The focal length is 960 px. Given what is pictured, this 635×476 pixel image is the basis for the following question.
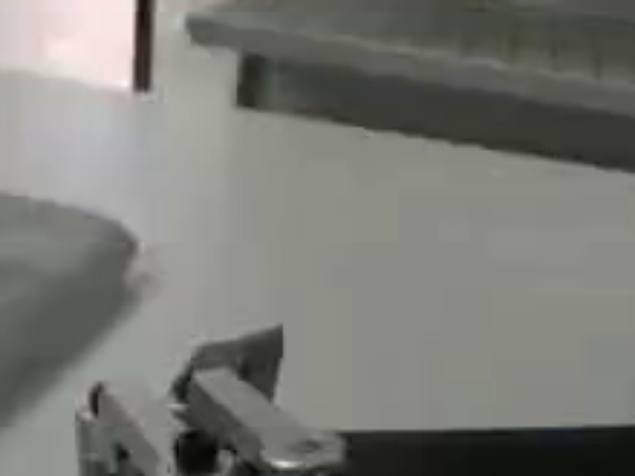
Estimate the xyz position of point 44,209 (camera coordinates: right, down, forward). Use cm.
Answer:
(-11.7, -1.4, 43.8)

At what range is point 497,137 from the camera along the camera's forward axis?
60.38 inches

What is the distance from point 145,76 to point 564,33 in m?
0.596

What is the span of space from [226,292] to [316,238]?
7.7 cm

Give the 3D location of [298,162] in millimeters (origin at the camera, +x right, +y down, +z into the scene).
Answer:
(-10, -47, 604)

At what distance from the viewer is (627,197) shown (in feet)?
1.981

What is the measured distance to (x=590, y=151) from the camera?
150.6cm

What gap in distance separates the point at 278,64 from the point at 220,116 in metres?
0.896

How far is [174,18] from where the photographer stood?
1357 mm

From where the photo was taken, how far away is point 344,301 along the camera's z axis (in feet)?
1.460

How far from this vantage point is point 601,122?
1.474m

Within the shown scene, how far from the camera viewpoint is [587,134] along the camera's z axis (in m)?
1.491

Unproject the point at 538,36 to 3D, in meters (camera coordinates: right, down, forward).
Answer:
(0.313, -0.285, 1.308)

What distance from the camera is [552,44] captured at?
1.263m

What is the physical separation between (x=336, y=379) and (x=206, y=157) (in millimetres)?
250

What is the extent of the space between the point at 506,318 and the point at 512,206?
0.142m

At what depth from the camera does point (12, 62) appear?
78.89 inches
